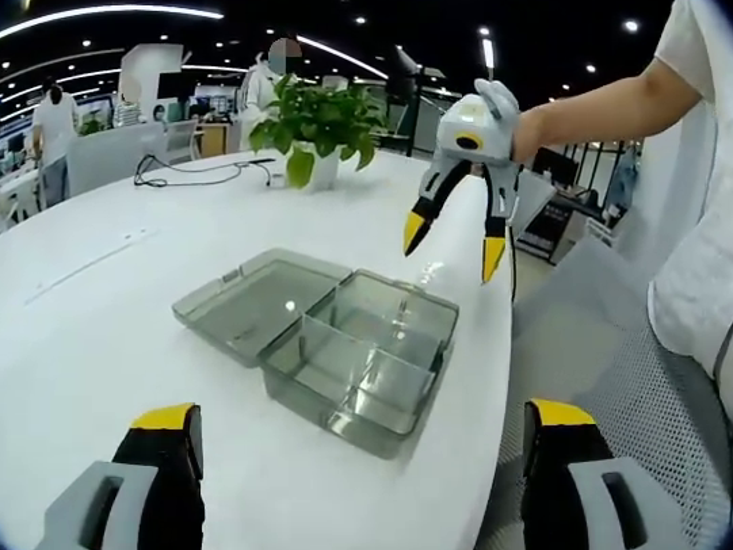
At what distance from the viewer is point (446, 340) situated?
0.748ft

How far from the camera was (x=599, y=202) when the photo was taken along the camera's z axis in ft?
7.438

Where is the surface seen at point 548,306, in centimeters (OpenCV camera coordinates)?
(23.5, 4.0, 31.4)

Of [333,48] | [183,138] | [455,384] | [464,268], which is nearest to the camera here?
[455,384]

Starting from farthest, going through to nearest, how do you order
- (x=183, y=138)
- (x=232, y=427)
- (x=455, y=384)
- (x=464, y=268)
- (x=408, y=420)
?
(x=183, y=138) > (x=464, y=268) > (x=455, y=384) > (x=408, y=420) > (x=232, y=427)

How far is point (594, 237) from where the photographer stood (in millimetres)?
284

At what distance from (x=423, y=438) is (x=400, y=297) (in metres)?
0.146

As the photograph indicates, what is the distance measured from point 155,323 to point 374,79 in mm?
6041

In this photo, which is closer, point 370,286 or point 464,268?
point 370,286

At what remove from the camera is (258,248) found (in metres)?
0.406

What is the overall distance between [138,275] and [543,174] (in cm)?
363.1

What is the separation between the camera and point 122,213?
1.495 ft

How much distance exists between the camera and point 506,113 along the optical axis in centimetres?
20.7

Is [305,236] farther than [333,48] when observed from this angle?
No

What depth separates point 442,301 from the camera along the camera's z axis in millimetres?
281

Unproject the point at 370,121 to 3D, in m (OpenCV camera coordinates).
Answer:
(0.012, -0.383, 0.639)

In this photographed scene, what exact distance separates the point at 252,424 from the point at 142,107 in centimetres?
397.3

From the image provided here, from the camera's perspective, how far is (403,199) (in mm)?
766

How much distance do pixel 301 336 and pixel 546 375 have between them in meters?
0.247

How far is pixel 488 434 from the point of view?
199mm

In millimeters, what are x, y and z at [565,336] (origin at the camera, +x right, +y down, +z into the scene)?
(218, 66, 252)

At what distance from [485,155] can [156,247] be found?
1.537ft

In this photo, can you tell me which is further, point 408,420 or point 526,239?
point 526,239
